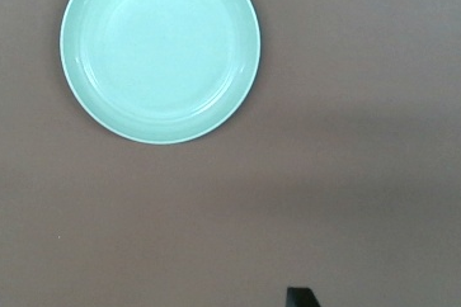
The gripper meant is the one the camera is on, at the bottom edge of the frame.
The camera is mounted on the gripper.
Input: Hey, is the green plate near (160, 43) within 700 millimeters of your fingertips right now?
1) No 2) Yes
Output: 2) Yes
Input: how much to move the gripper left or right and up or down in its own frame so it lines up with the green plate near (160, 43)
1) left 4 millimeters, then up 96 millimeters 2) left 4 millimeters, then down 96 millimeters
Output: 1) left 4 millimeters, then up 96 millimeters
